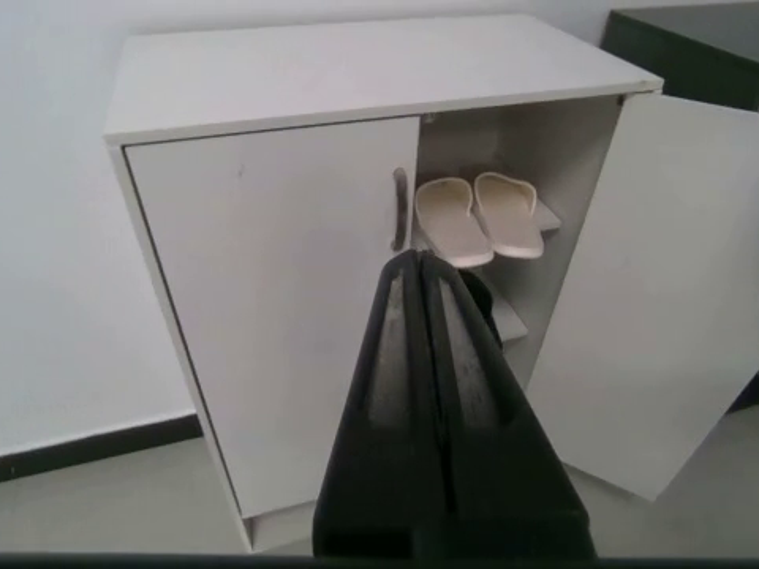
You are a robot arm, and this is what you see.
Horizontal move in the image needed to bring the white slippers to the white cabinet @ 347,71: left.
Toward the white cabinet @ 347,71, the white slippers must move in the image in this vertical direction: up.
